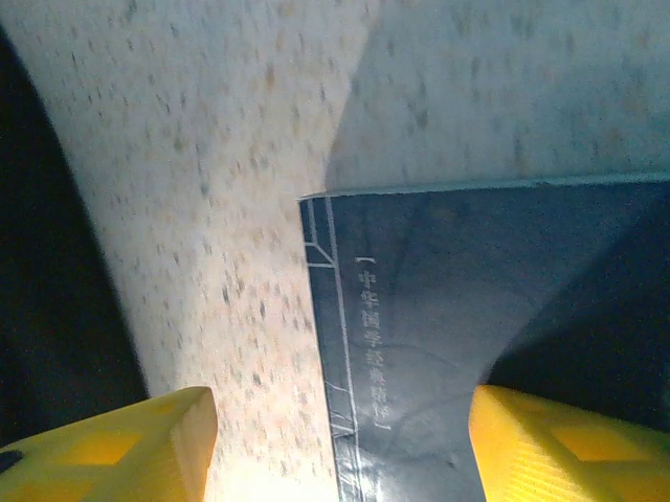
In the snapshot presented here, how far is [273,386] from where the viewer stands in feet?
0.464

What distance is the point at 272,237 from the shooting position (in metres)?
0.124

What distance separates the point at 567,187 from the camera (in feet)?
0.241

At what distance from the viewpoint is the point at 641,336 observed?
7.3cm

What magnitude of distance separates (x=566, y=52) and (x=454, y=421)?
0.083 m

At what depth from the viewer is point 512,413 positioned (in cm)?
7.5

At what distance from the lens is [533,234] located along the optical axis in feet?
0.254

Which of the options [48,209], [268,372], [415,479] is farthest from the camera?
[48,209]

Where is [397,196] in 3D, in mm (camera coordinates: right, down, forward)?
(13, -13, 90)

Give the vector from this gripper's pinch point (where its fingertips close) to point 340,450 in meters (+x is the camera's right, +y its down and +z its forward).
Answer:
(0.000, 0.024, 0.029)

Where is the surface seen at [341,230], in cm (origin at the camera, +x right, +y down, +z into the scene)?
(0.1, -0.6, 10.0)

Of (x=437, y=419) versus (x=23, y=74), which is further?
(x=23, y=74)

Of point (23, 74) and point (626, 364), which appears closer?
point (626, 364)

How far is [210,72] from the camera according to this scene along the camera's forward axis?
120 millimetres

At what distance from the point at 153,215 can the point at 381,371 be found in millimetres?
101

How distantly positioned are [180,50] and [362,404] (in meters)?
0.117

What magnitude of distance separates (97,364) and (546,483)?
17.3 centimetres

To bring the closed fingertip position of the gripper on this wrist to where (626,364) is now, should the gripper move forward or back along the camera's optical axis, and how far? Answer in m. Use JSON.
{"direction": "back", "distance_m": 0.018}

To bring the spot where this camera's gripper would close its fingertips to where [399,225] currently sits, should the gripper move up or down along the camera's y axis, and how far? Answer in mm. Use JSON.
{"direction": "up", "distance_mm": 41}

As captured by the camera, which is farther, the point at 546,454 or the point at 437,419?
the point at 437,419

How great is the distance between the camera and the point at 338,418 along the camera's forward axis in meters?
0.118

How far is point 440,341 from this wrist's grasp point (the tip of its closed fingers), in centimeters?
2.7

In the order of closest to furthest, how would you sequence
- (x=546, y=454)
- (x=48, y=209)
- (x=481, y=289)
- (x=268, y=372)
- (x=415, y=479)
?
(x=546, y=454) → (x=481, y=289) → (x=415, y=479) → (x=268, y=372) → (x=48, y=209)

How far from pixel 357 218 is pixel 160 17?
0.091m

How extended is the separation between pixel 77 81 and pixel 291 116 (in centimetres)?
9.9

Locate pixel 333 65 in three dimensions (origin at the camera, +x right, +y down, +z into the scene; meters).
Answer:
(-0.001, -0.047, 0.100)

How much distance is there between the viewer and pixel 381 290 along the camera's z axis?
99 mm
